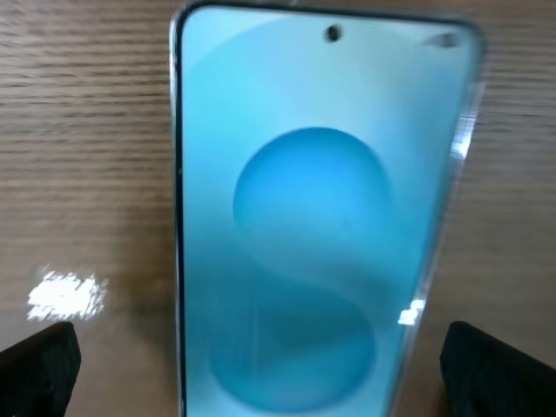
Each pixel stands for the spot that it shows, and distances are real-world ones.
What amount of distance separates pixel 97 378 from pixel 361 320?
0.293 feet

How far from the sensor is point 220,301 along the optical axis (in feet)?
0.347

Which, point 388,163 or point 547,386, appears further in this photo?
point 388,163

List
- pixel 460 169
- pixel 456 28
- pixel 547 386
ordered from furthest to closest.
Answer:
pixel 460 169 → pixel 456 28 → pixel 547 386

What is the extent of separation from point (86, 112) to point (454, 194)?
10.4 centimetres

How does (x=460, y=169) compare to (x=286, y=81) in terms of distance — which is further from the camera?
(x=460, y=169)

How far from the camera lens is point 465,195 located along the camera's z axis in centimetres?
11.2

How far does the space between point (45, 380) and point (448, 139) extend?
0.356 feet

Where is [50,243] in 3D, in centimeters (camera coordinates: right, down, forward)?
(-6.5, 1.0, 10.4)

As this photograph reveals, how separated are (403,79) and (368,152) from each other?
18mm

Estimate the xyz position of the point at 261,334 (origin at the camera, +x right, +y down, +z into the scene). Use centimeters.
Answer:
(-0.5, 3.7, 11.0)

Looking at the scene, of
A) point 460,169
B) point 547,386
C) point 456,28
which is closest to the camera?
point 547,386

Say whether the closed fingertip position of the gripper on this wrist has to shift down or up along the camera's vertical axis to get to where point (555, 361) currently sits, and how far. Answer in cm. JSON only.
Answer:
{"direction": "down", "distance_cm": 2.2}

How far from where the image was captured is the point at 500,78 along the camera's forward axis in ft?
0.329

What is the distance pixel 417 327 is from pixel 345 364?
0.029 m

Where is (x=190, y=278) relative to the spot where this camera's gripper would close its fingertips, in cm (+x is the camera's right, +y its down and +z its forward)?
(-2.0, -1.5, 0.8)

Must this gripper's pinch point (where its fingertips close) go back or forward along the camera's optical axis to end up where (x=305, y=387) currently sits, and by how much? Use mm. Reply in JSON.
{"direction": "forward", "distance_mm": 24}

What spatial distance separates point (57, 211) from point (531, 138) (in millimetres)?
134

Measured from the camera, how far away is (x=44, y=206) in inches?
3.95

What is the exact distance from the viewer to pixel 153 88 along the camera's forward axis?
0.305 feet

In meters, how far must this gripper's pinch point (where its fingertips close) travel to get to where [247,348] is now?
0.019

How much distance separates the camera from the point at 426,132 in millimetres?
94

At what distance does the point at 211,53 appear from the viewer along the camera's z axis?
8.4cm

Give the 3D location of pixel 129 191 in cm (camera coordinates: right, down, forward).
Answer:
(-4.1, -0.5, 10.1)

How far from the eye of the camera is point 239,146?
9.1 centimetres

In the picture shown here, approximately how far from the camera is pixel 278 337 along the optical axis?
111mm

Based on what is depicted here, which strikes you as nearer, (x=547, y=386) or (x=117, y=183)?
(x=547, y=386)
